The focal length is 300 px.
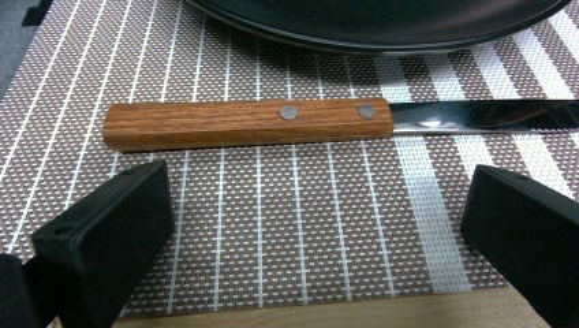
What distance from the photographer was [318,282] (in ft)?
0.282

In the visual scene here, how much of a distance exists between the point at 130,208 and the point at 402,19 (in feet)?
0.426

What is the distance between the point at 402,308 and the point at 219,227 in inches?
2.31

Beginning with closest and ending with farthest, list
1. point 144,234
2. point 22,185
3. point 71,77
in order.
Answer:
1. point 144,234
2. point 22,185
3. point 71,77

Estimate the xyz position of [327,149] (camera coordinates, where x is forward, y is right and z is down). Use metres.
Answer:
(0.107, 0.014, -0.005)

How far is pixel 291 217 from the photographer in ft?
0.312

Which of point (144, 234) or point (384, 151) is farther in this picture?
point (384, 151)

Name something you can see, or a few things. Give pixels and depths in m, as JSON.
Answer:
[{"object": "wooden handle", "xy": [247, 123], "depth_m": 0.099}]

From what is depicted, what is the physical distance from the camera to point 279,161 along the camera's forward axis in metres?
0.105

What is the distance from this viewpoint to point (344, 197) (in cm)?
9.9

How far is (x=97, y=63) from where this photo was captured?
12.6 centimetres

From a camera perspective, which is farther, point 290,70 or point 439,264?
point 290,70

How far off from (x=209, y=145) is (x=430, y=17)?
0.111 m

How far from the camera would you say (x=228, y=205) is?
0.097 meters

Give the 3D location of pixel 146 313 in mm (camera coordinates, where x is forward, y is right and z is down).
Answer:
(82, -39, 42)

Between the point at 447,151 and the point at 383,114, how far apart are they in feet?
0.093

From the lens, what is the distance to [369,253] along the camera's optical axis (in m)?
0.090

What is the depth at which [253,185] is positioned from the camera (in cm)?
10.0
